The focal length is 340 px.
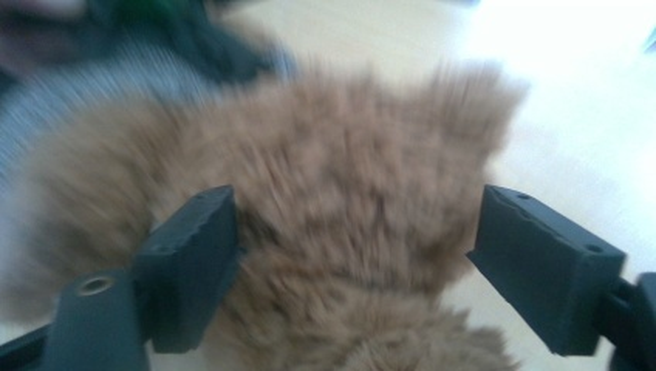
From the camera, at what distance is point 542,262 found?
0.074 m

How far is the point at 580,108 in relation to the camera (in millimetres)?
302

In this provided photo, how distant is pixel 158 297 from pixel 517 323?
7.41 inches

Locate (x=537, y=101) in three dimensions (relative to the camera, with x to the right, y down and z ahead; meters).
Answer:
(0.198, -0.079, 0.314)

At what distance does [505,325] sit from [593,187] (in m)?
0.134

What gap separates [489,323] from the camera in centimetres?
18.4

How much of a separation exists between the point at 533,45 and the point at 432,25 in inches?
4.91

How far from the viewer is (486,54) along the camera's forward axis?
14.98 inches

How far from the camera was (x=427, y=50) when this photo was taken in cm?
39.8

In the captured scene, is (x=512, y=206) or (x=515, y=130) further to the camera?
(x=515, y=130)

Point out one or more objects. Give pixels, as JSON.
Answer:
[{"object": "bear", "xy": [348, 192]}]

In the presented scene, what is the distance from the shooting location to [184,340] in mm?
66

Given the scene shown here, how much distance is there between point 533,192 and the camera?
241mm

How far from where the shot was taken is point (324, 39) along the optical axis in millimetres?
439

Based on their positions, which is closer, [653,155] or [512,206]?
[512,206]

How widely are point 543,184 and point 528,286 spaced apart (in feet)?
0.667

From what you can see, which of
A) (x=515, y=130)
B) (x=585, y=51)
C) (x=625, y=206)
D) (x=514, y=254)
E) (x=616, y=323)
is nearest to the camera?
(x=616, y=323)

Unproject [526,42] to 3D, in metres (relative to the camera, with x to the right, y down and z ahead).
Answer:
(0.235, -0.169, 0.394)
